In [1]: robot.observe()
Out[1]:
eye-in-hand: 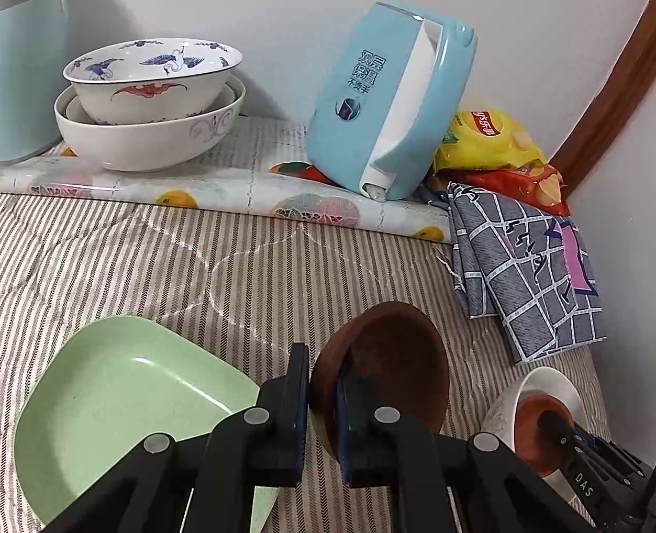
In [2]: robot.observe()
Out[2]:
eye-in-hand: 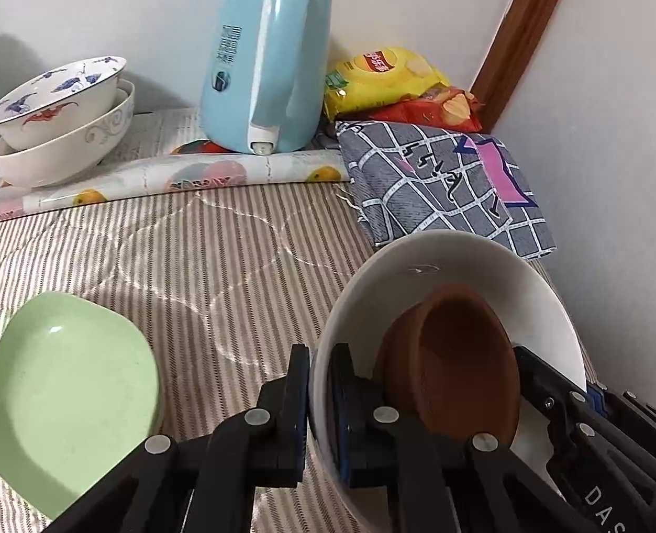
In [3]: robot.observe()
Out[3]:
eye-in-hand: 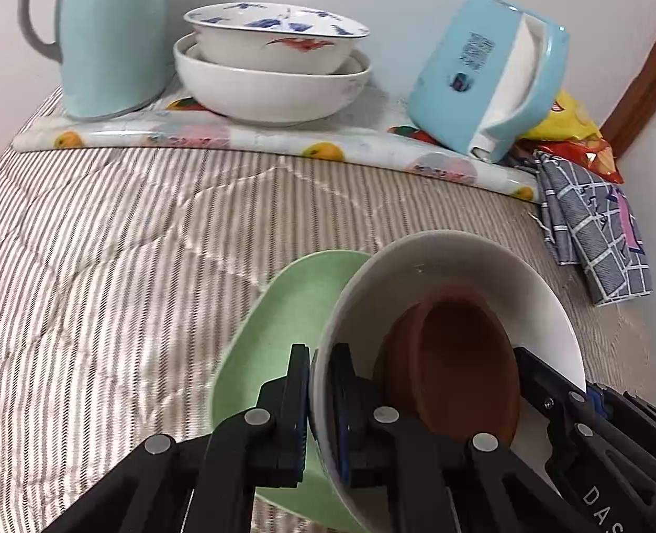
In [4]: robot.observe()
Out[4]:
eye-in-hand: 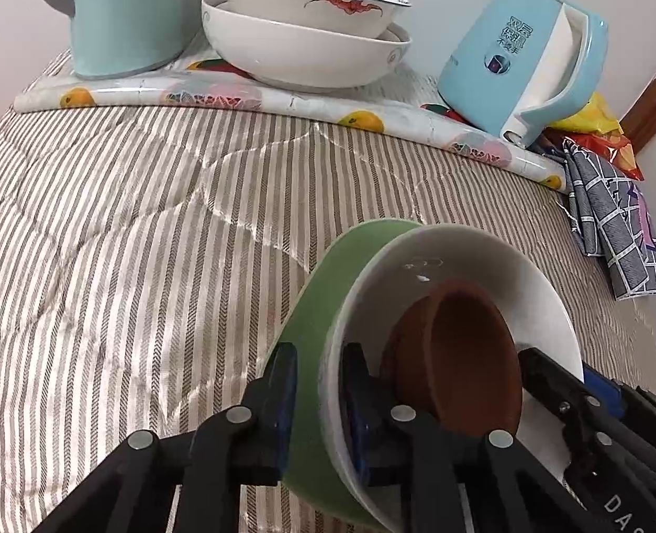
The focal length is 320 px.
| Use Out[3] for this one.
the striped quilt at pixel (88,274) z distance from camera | 6.9 inches |
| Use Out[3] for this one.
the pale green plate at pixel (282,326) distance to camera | 6.8 inches |
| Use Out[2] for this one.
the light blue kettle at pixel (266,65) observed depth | 8.4 inches |
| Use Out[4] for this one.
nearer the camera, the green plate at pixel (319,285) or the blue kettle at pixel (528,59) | the green plate |
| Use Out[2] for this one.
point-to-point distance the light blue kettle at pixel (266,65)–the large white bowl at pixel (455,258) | 8.0 inches |
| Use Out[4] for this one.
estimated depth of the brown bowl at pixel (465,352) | 4.8 inches |
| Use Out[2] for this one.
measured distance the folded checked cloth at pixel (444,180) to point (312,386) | 12.2 inches |
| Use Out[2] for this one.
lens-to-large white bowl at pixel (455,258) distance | 5.1 inches |
